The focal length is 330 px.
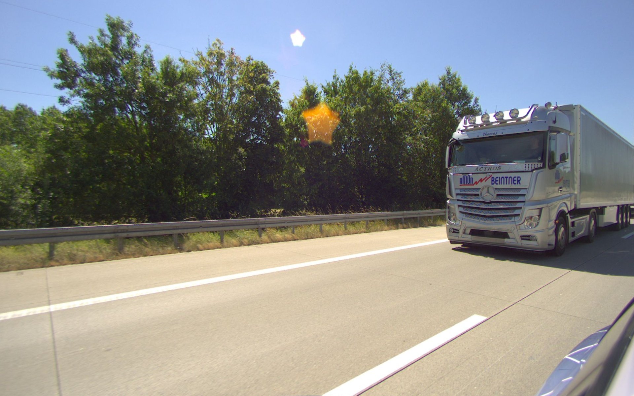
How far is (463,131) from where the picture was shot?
924 centimetres

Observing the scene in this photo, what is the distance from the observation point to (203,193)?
14.9 meters

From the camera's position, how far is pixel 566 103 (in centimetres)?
881

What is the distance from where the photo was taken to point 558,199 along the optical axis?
787cm

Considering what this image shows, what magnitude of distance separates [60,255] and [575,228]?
12.6 m

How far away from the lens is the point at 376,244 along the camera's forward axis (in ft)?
31.7

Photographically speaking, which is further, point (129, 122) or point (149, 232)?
point (129, 122)

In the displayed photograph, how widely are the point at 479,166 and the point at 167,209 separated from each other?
422 inches

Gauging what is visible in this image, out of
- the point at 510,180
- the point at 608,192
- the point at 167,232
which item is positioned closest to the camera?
the point at 510,180

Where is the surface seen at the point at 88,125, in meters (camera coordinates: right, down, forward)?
(-8.53, -2.53, 12.46)

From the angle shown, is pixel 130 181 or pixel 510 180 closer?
pixel 510 180

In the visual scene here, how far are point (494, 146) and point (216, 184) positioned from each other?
10.7 meters

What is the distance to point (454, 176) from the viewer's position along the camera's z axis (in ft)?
30.4

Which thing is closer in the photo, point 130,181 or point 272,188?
point 130,181

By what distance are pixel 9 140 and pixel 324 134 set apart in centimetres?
1486

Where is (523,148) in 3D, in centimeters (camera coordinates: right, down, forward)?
(628, -131, 979)

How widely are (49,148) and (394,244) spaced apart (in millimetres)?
12361

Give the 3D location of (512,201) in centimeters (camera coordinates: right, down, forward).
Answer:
(492, 16, 809)

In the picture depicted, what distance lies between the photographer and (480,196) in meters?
8.64

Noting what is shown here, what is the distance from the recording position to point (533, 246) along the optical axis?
7.77 meters

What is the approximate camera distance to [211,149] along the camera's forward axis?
14.4 meters

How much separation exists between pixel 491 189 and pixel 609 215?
7.26 m

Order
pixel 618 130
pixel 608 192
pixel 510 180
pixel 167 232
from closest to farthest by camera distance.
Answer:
pixel 510 180, pixel 167 232, pixel 608 192, pixel 618 130
